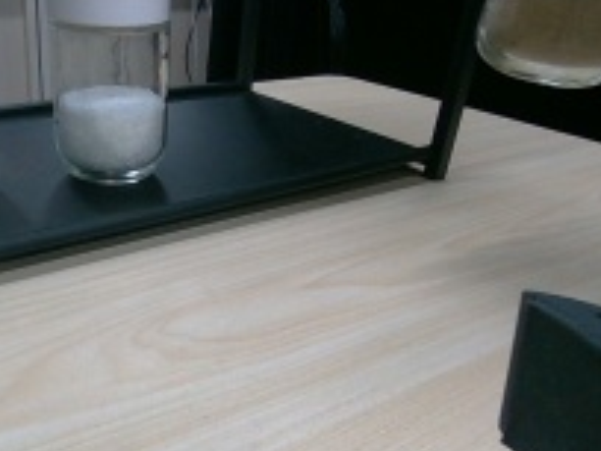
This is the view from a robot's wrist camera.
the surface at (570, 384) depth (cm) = 8.7
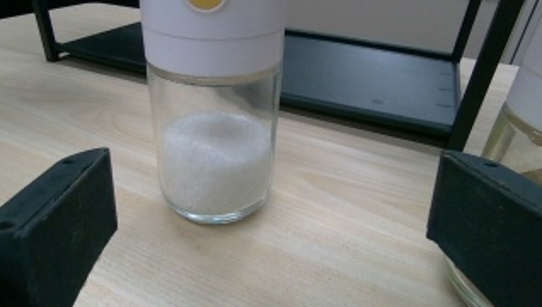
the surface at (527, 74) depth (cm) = 12.3
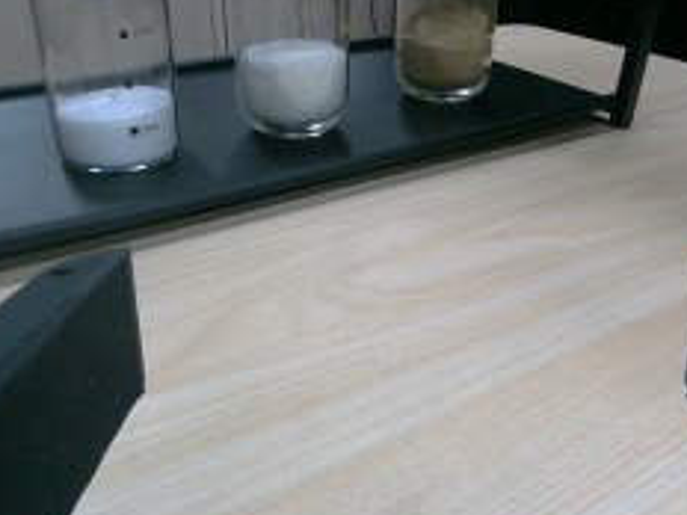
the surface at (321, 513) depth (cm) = 15.4
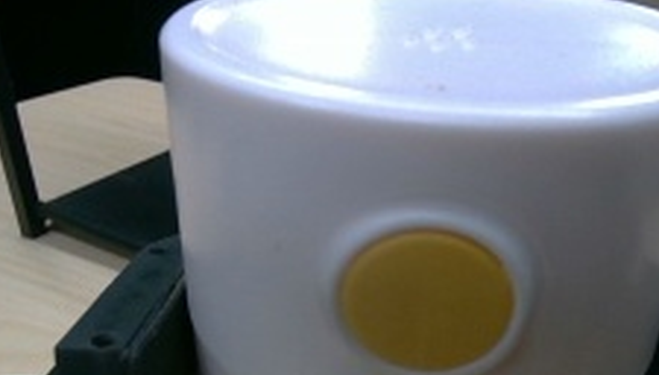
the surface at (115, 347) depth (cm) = 6.2
